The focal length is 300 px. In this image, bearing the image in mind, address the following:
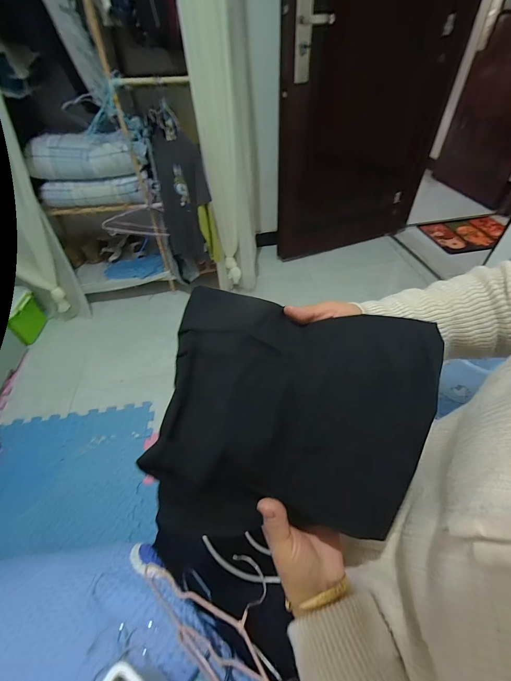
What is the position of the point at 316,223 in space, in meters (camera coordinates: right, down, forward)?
(0.386, -0.733, 1.864)

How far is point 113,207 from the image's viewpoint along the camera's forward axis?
1.256 m

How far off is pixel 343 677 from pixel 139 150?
4.826 ft

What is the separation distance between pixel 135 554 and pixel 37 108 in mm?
1409

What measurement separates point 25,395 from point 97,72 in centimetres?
123.0

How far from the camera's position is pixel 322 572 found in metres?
0.260

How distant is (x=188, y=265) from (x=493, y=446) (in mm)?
1454

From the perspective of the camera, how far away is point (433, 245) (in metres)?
1.905

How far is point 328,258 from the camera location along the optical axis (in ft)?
5.992

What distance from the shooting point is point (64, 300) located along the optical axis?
136.8 centimetres

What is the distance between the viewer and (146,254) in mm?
1688

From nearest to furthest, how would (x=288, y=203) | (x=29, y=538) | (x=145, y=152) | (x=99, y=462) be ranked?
(x=29, y=538), (x=99, y=462), (x=145, y=152), (x=288, y=203)

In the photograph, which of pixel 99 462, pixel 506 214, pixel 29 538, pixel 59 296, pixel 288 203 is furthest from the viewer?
pixel 506 214

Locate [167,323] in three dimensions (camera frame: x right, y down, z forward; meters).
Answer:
(-0.442, -0.085, 1.481)

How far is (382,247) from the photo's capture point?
1.894 metres

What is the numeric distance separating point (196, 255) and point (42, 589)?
1.293m

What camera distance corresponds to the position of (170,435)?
0.744ft

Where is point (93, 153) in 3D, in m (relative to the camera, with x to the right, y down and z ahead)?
(-0.605, -0.698, 1.107)

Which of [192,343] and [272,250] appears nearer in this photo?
[192,343]

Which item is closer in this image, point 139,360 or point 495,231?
point 139,360

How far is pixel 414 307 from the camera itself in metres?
0.335

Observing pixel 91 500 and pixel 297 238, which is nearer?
pixel 91 500

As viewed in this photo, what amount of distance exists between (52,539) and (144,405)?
1.530 ft
